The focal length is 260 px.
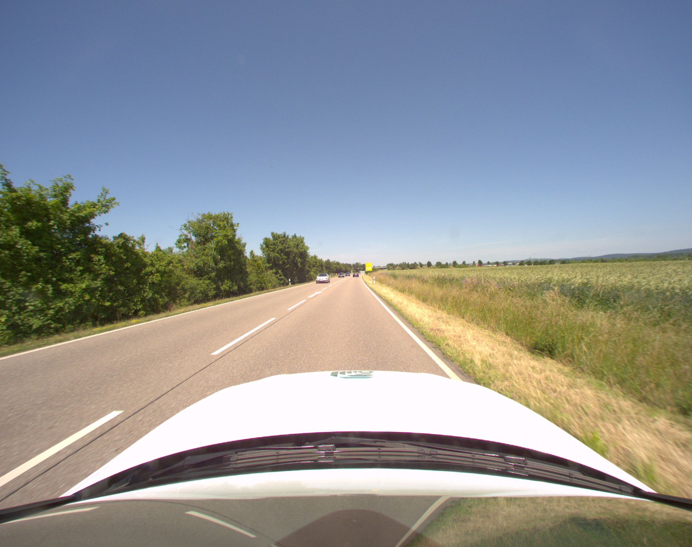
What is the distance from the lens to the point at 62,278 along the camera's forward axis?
860 centimetres

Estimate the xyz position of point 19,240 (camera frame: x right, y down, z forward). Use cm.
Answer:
(-926, -92, 757)

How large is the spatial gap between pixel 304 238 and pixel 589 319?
131ft

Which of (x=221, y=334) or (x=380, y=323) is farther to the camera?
(x=380, y=323)

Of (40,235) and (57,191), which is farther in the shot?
(57,191)

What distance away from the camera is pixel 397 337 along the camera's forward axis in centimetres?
615

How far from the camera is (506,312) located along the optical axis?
722 centimetres

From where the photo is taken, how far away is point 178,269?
586 inches

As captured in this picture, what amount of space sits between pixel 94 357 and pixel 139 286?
7.62m

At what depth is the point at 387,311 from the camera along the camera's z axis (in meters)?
10.1

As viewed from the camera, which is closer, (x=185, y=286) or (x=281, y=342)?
(x=281, y=342)

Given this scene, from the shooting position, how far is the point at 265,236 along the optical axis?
34898 mm

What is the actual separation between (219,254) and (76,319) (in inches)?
409

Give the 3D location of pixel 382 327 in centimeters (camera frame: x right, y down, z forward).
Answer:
(100, 146, 730)

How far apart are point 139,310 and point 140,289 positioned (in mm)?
894

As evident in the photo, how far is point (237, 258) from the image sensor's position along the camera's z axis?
807 inches

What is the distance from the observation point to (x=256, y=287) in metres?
24.7

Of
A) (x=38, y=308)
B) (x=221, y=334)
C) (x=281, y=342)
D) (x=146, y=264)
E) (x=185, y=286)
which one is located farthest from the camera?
(x=185, y=286)

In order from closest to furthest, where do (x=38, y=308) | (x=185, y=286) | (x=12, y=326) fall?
(x=12, y=326) < (x=38, y=308) < (x=185, y=286)

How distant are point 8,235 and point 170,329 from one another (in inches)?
191

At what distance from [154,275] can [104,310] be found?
282cm

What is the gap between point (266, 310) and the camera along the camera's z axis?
1109 centimetres

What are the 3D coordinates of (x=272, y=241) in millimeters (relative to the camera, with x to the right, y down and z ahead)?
(-9351, -4029, 33693)
